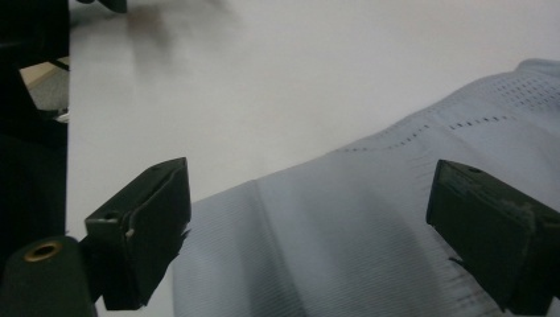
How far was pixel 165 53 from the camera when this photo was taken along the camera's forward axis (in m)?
0.30

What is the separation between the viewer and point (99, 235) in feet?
0.20

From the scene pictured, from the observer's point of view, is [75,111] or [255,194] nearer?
[255,194]

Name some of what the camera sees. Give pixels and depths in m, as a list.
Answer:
- cloth (370, 218): 0.160 m

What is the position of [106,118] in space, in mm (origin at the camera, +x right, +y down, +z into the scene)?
(-154, -35, 254)

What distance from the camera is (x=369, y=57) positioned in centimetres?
26.7

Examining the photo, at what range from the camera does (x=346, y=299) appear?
0.14 metres

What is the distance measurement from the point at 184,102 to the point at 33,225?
14.4cm

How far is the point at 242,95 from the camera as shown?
253 millimetres

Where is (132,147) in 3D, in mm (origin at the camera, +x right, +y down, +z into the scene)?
(-119, -9, 232)

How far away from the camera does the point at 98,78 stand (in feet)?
0.95

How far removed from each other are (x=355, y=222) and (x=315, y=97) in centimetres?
12.2

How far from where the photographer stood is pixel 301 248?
15.6cm

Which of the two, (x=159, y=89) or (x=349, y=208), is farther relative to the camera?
(x=159, y=89)

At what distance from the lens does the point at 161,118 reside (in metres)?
0.25

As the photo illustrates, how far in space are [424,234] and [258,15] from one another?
11.44 inches

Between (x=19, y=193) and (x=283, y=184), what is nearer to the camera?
(x=283, y=184)

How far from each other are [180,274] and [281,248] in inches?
2.50
